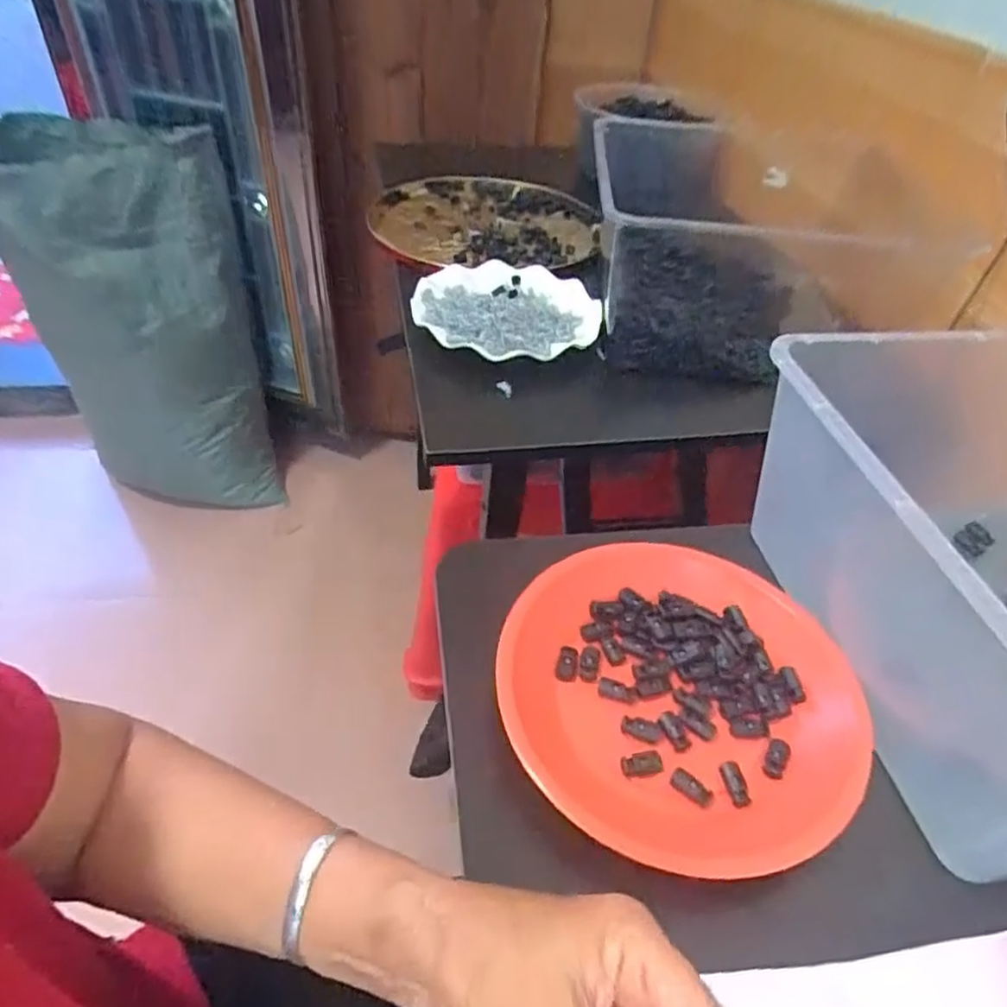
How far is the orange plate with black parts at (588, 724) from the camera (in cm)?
37.3
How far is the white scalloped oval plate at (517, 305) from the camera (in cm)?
67.3
